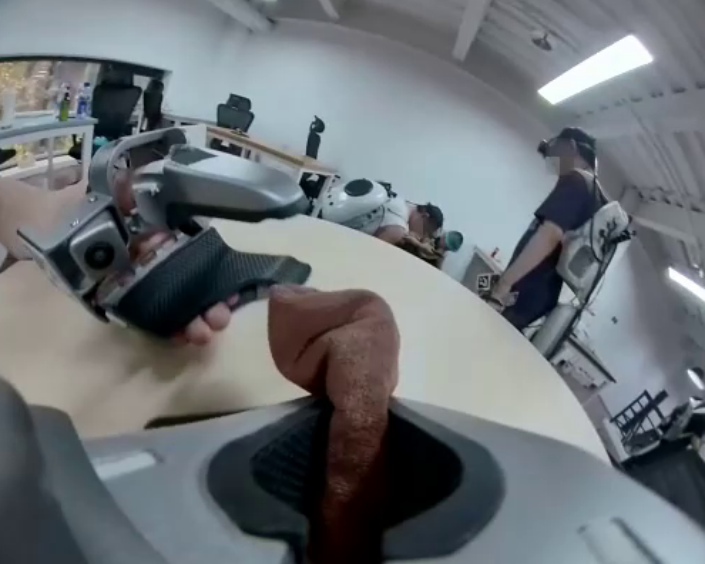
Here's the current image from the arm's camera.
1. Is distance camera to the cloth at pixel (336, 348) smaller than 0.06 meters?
No
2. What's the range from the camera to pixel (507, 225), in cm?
About 257.3 centimeters
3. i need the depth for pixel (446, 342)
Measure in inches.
About 12.1 inches
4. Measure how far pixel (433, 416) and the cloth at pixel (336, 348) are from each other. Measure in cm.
About 5.0 centimeters
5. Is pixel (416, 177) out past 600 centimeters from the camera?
No
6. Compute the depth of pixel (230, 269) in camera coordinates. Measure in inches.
About 5.7 inches
